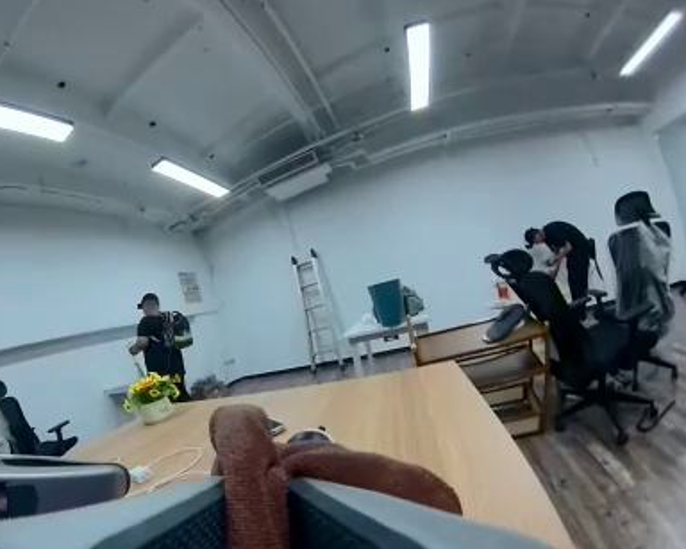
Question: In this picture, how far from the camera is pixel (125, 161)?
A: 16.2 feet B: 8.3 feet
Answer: B

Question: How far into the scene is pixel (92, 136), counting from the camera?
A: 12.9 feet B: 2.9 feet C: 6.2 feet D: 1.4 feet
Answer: C

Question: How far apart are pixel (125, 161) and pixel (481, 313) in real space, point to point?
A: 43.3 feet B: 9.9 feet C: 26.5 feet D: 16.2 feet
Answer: D

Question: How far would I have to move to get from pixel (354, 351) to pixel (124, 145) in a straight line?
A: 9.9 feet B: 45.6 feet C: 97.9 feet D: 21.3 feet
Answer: A

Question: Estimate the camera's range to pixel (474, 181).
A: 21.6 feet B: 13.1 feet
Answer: B

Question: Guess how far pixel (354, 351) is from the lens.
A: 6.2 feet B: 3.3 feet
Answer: A

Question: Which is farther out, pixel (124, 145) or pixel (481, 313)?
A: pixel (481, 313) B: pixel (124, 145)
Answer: A

